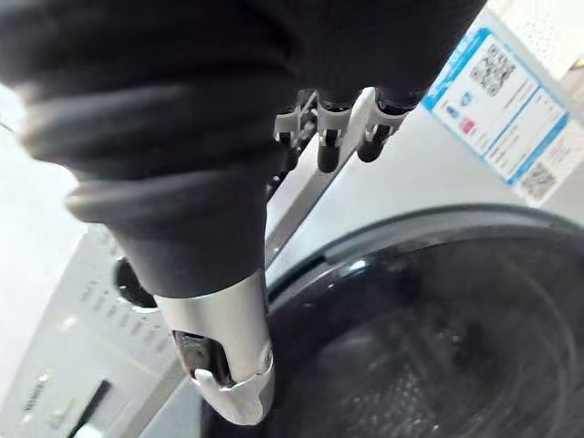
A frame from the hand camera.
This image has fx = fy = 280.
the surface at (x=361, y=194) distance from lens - 8.2 inches
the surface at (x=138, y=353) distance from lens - 9.5 inches
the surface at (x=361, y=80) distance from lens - 2.9 inches
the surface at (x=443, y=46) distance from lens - 2.7 inches
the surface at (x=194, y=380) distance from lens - 3.3 inches
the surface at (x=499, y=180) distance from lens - 8.1 inches
